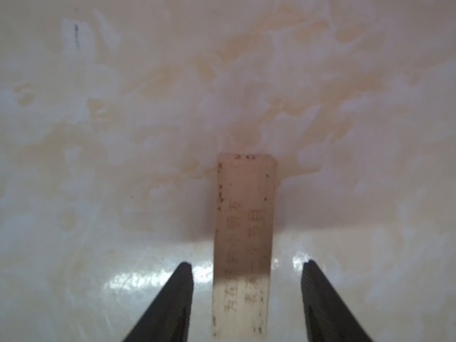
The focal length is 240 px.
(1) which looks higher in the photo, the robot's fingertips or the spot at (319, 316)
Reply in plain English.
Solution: In the photo, the robot's fingertips appear higher than the spot at (319, 316).
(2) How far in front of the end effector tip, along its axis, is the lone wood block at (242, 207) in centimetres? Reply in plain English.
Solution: Around 1.2cm to go.
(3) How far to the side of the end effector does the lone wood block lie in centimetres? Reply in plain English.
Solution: From here, 0.1cm to the left.
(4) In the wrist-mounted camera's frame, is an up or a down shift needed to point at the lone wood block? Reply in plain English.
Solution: The answer is up.
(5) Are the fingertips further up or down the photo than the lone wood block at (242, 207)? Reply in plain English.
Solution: In the photo, the fingertips appear further down.
